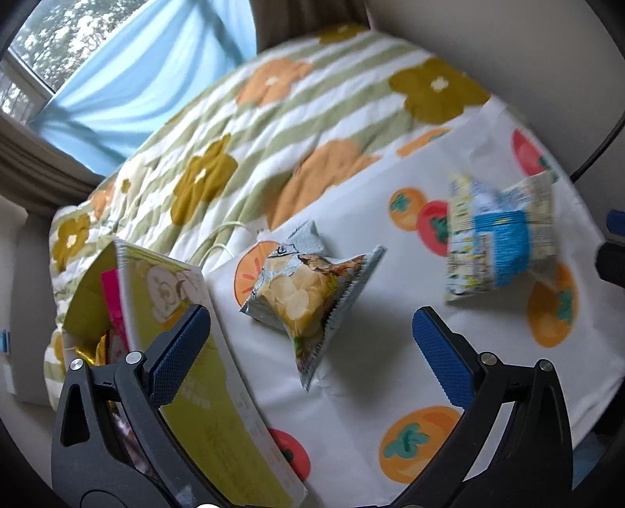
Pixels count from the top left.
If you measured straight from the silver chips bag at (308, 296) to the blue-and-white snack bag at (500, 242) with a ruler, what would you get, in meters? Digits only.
0.166
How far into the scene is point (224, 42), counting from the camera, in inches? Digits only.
32.6
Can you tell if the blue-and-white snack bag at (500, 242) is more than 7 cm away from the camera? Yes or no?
Yes.
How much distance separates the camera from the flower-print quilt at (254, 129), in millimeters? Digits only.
682
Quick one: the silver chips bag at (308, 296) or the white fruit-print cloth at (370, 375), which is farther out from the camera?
white fruit-print cloth
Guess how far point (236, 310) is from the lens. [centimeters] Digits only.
27.1
